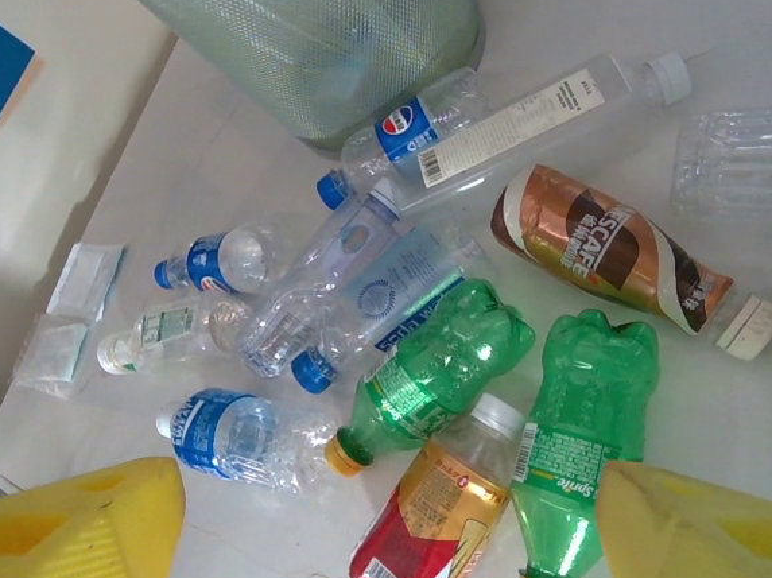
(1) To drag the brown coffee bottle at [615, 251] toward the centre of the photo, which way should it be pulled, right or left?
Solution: Left
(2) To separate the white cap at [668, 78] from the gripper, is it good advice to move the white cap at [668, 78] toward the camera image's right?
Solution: Yes
